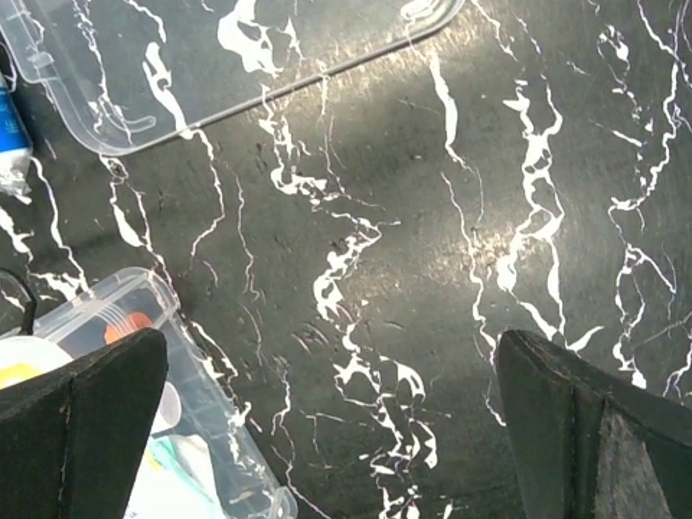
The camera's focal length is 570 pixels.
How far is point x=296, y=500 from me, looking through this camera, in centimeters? That's 39 cm.
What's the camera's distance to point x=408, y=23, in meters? I'd estimate 0.30 m.
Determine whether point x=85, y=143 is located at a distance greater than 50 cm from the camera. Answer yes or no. no
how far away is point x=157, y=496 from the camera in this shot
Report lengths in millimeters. Roughly 333 mm.
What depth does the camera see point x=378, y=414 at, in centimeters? Roughly 36 cm.
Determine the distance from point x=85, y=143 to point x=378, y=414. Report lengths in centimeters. ~24 cm
